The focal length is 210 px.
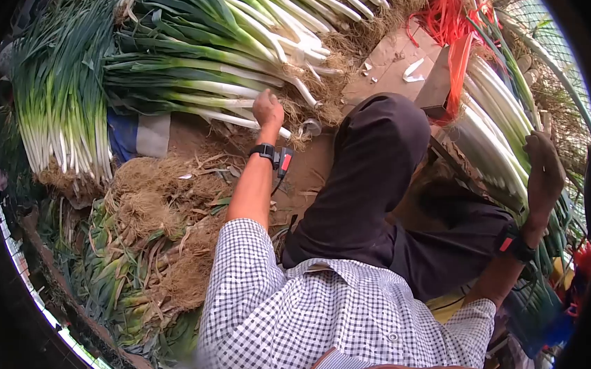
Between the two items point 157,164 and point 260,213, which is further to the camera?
point 157,164

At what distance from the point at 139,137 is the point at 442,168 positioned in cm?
131.2

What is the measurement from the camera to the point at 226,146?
0.772 meters

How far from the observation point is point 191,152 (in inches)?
30.81

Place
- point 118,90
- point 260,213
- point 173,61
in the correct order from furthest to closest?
1. point 118,90
2. point 173,61
3. point 260,213

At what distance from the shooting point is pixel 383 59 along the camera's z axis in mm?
614

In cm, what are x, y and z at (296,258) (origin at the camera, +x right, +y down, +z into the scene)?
(0.4, 16.0, 43.9)

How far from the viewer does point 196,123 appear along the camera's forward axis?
0.731 meters

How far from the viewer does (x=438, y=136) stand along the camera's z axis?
680 millimetres

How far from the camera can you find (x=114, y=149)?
839 millimetres

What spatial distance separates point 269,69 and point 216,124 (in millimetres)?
299

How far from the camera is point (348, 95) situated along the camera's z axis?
664 millimetres

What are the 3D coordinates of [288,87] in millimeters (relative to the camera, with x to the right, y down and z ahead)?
(-17, -299, 611)

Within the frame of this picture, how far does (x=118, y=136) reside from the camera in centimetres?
80.5

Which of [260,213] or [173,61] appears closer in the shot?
[260,213]

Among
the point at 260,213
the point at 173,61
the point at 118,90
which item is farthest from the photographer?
the point at 118,90

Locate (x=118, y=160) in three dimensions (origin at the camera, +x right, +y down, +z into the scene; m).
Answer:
(-0.951, -0.139, 0.857)

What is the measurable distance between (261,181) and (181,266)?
19.08 inches

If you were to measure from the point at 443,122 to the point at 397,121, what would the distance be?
0.663 feet

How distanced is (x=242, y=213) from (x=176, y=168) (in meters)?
0.536

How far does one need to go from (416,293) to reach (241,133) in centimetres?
73.4

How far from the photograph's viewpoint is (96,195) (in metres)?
0.876

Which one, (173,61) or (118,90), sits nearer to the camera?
(173,61)
